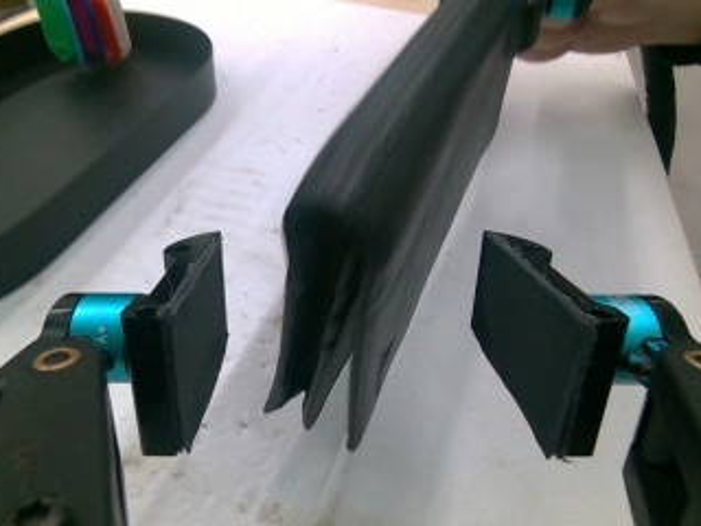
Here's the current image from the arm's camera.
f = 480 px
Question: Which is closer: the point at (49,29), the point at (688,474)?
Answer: The point at (688,474).

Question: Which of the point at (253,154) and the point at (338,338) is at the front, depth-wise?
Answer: The point at (338,338).

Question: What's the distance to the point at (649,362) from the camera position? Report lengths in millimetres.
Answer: Around 79 mm.

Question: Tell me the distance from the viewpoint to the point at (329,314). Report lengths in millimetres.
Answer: Around 82 mm.

